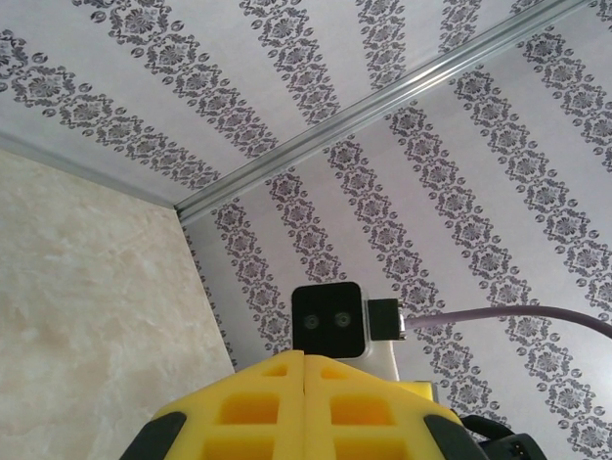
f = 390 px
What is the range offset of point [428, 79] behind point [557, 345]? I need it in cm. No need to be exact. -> Approx. 11 cm.
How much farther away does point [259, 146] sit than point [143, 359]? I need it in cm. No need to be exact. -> Approx. 28 cm.
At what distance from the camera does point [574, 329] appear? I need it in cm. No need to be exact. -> Approx. 62 cm.
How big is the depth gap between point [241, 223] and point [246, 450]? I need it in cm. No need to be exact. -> Approx. 74 cm.
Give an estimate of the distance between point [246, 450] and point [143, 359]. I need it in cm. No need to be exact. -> Approx. 47 cm.
